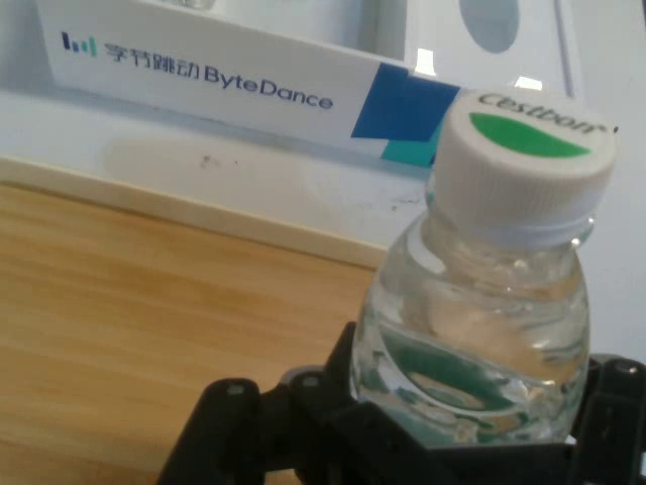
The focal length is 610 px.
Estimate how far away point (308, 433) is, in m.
0.121
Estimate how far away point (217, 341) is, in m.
0.312
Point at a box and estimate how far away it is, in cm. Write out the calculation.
Position in the image: (375, 98)
Opposite edges: (59, 82), (577, 82)
Span in the image = 577 - 59 = 518 px
True span ≈ 30.1 cm
Depth = focal length · true span / span in the image = 610 · 30.1 / 518 = 35.4 cm
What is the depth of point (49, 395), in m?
0.281
